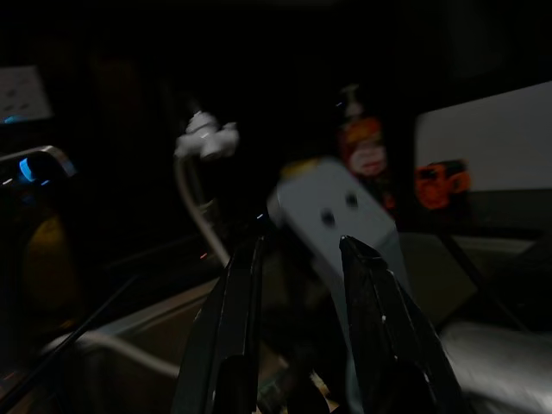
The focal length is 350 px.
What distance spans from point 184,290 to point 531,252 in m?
0.497

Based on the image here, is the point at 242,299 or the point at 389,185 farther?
the point at 389,185

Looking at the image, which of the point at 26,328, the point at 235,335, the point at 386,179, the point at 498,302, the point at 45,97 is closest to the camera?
the point at 235,335

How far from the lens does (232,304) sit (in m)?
0.076

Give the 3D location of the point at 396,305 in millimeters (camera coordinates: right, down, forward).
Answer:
(27, 21, 76)

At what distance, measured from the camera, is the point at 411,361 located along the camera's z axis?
0.213ft

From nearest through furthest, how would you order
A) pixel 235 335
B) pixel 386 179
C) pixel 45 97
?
pixel 235 335 < pixel 45 97 < pixel 386 179

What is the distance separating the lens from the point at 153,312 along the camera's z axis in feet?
1.781

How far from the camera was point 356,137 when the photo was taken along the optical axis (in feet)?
2.358

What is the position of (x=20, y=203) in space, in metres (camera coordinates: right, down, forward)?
(-0.364, -0.008, 0.488)

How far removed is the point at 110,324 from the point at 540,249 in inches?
22.66

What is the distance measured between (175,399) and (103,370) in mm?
476

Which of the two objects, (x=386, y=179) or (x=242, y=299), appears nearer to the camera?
(x=242, y=299)

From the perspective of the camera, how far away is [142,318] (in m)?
0.531

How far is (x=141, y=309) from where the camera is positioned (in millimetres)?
542

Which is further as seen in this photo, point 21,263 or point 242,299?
point 21,263

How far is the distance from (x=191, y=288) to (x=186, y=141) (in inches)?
10.13

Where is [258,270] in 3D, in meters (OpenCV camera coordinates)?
(-0.004, 0.016, 0.090)

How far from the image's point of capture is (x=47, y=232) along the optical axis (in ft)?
1.661

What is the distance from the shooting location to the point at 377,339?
74 mm

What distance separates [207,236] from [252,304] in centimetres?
52.7

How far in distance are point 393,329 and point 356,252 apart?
30 millimetres

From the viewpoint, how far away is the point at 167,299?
0.563 meters
